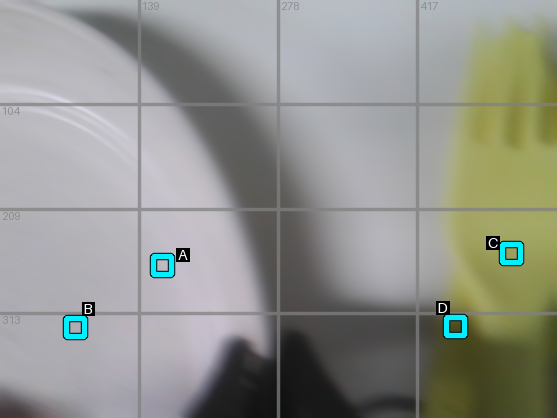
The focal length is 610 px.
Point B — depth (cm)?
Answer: 14.8
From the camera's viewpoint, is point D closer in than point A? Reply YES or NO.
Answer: YES.
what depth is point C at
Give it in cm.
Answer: 11.6
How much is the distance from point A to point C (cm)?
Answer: 7.6
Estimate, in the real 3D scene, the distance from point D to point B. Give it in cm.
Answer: 8.9
